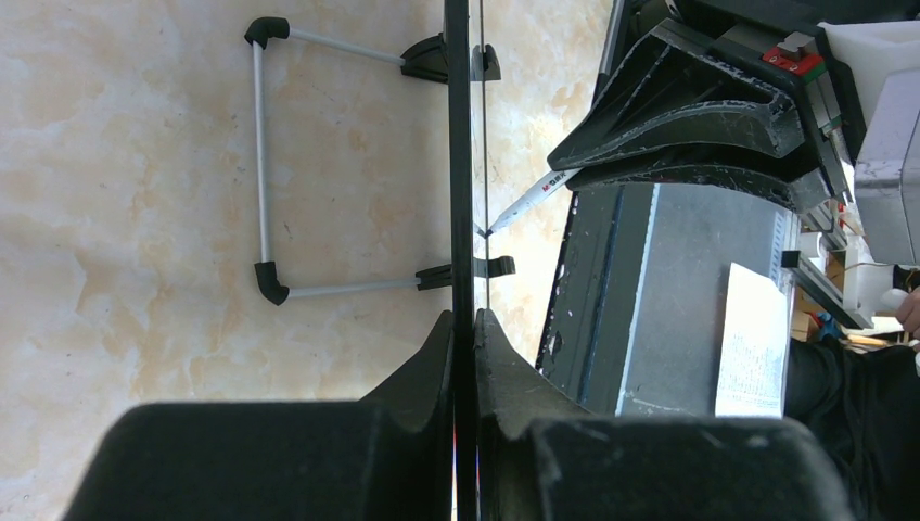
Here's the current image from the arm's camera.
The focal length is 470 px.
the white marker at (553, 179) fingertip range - 13.2 cm
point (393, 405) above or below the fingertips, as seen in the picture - below
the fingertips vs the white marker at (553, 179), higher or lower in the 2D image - lower
